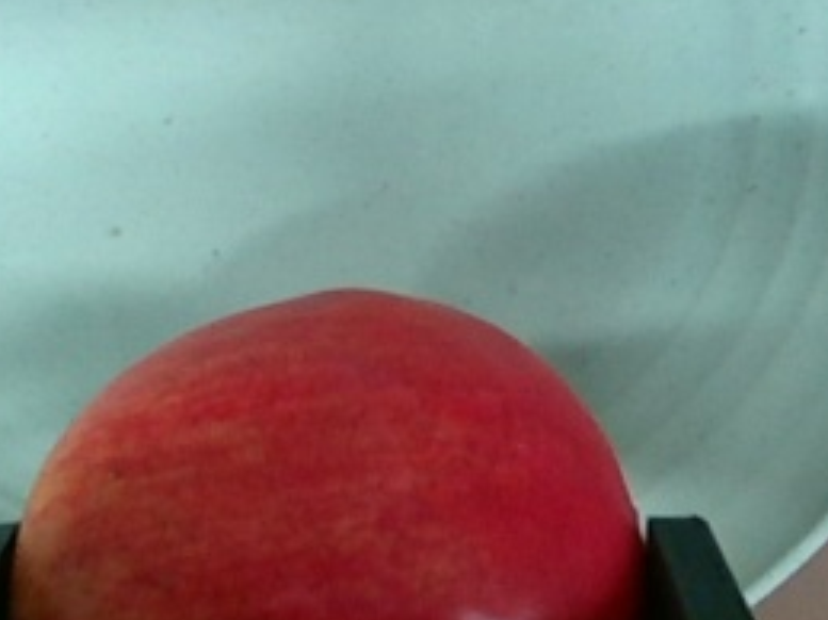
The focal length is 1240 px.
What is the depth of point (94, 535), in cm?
13.1
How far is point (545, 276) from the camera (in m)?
0.210
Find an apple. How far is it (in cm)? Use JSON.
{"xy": [327, 576], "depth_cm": 12.3}
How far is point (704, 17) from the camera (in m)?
0.193
